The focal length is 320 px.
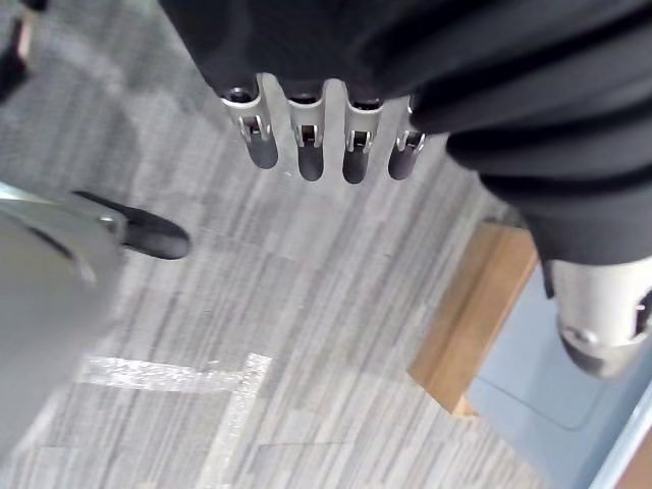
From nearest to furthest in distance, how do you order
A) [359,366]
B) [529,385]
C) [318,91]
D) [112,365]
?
1. [318,91]
2. [112,365]
3. [529,385]
4. [359,366]

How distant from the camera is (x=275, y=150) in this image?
15.9 centimetres

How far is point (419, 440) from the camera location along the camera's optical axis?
1.120 meters

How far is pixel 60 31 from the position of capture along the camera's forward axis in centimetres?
45.8

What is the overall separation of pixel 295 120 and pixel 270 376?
0.729 meters

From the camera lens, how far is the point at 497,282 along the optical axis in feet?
2.892

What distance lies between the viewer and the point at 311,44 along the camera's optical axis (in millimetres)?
62

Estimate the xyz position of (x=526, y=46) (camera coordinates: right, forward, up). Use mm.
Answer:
(25, 41, 28)

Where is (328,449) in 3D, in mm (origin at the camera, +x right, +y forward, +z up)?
(-14, 934, -547)

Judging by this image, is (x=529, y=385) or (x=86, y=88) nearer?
(x=86, y=88)

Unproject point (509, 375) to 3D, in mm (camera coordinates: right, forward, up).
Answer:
(435, 786, -277)

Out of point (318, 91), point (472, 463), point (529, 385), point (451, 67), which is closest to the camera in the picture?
point (451, 67)

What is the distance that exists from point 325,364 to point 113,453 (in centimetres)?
48.6

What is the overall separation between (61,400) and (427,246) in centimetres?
87.8

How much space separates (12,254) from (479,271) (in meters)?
0.973

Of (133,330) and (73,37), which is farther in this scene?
(133,330)

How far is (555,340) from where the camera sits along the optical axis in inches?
28.71

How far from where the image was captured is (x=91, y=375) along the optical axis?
596mm

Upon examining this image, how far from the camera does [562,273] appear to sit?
4.88 inches

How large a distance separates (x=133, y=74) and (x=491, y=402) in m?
1.011

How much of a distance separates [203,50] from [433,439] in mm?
1340

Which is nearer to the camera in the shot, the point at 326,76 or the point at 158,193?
the point at 326,76

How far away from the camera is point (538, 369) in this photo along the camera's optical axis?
0.739m
